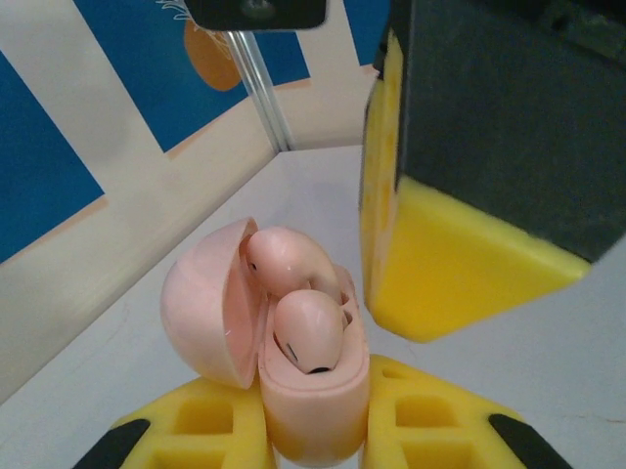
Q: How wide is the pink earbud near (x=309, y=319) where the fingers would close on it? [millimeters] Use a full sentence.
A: To grasp the pink earbud near (x=309, y=319), the gripper must open about 13 mm.
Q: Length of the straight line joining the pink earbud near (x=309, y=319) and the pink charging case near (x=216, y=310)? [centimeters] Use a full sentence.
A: From the pink earbud near (x=309, y=319) to the pink charging case near (x=216, y=310) it is 1.6 cm.
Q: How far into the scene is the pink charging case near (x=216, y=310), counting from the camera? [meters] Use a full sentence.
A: The pink charging case near (x=216, y=310) lies at roughly 0.068 m from the camera.
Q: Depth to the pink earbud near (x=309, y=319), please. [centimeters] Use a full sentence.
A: The estimated depth of the pink earbud near (x=309, y=319) from the camera is 6.9 cm.
